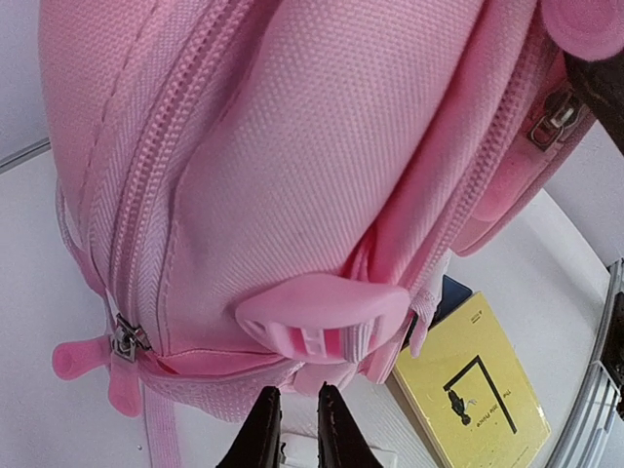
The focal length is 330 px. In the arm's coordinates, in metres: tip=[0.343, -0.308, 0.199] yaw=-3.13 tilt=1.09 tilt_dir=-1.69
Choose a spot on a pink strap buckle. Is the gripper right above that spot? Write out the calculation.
Pink strap buckle: at (322, 317)
Where the gripper would land: (246, 419)
Offset right in the picture ≈ -0.005 m (measured parallel to the ground, though from here the point appears right of the landing spot)
Offset up in the picture ≈ 0.015 m
Picture right, in the arm's axes = (cos(yaw), sin(yaw)) = (cos(-3.13), sin(-3.13)) = (-1.000, -0.012)
Picture up, in the arm's axes = (-sin(yaw), cos(yaw)) = (0.012, -1.000)
Move = offset right · picture right + offset up · picture up = -0.005 · (-1.000, -0.012) + 0.015 · (0.012, -1.000) = (0.005, -0.015) m
New position = tip + move = (0.343, -0.308) + (0.005, -0.015) = (0.348, -0.323) m
Distance to move = √(0.005² + (-0.015)²) = 0.016 m
Lined up (within 0.02 m)? 0.016 < 0.02, so yes
